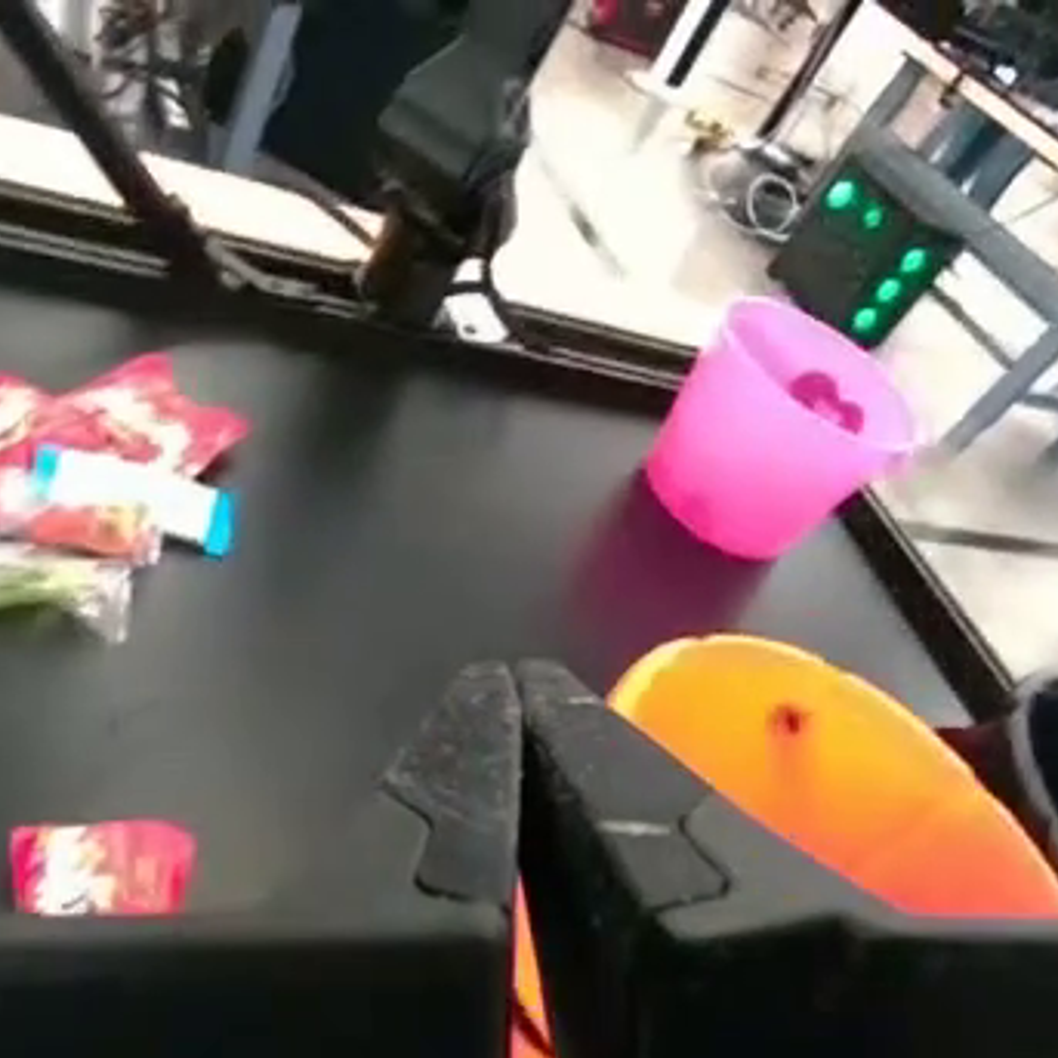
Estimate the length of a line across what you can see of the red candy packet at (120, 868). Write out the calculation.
True size ≈ 5.9 cm
Endpoints: (10, 868), (192, 868)
Size in pixels = 192 - 10 = 182 px
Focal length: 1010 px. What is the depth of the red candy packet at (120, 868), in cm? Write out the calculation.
Distance = focal length · true size / size in pixels = 1010 · 5.9 / 182 = 32.7 cm
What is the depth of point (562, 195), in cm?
339.7
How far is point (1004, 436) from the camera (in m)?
3.478
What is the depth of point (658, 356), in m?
0.782
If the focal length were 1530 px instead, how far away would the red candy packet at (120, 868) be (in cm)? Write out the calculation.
Distance = focal length · true size / size in pixels = 1530 · 5.9 / 182 = 49.6 cm
